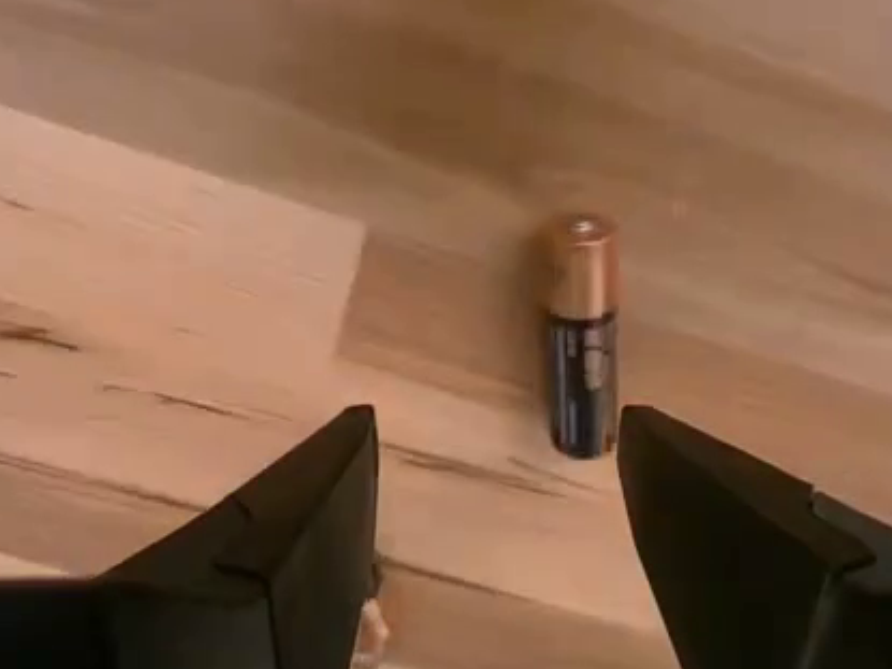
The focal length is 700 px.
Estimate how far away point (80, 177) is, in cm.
13.5
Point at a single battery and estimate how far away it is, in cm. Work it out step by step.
Position in the image: (577, 364)
Opposite edges: (547, 335), (615, 335)
Span in the image = 615 - 547 = 68 px
Actual span ≈ 1.3 cm
Depth = focal length · actual span / span in the image = 700 · 1.3 / 68 = 13.4 cm
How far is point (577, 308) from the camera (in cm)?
13.3
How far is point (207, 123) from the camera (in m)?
0.127
